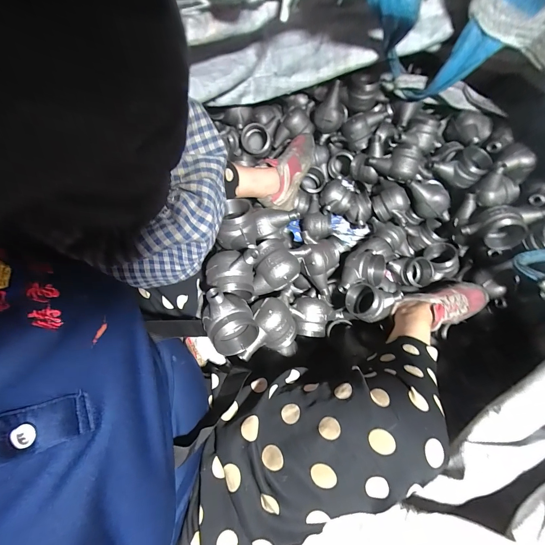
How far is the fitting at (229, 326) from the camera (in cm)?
47.0
